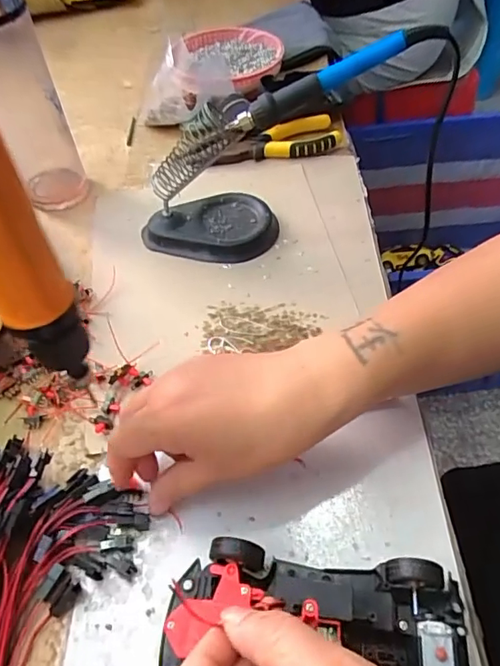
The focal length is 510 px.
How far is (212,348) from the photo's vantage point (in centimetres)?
38.1

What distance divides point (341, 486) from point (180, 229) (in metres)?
0.25

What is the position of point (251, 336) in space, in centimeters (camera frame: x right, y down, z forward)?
(0.1, 0.3, 38.4)

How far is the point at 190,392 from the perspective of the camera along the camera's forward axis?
0.881 ft

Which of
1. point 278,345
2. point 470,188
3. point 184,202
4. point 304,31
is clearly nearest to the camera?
point 278,345

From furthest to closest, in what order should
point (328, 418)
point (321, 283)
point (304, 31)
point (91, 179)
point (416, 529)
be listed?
point (304, 31) → point (91, 179) → point (321, 283) → point (416, 529) → point (328, 418)

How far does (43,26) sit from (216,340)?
0.68 meters

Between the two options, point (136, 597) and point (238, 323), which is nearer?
point (136, 597)

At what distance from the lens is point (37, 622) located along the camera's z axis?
277mm

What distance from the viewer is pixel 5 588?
10.93 inches

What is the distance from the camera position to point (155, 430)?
10.50 inches

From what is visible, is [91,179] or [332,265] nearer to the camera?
[332,265]

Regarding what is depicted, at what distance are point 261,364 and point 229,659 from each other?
0.14 metres

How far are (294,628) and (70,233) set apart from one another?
39.4 centimetres

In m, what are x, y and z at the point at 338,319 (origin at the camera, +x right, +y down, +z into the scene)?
(0.067, -0.010, 0.386)

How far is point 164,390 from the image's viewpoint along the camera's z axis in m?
0.28

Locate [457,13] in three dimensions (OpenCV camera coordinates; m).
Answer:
(0.422, -0.649, 1.022)

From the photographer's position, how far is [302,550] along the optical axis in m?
0.29

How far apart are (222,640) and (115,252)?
0.33 metres

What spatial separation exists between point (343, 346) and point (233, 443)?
81mm

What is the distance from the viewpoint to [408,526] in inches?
11.75

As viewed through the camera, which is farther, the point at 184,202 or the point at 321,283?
the point at 184,202

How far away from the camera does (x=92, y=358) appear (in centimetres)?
38.0
